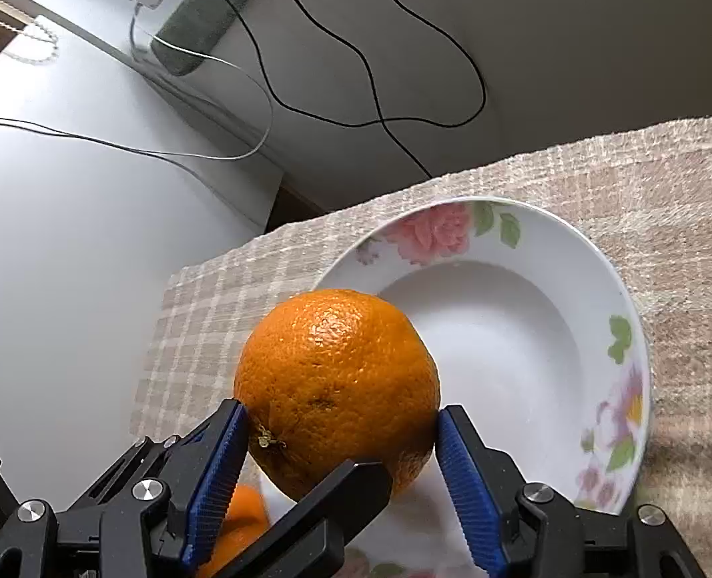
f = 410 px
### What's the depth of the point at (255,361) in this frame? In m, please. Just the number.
0.116

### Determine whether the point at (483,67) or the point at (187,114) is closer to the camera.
point at (483,67)

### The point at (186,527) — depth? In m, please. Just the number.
0.064

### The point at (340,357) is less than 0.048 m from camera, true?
no

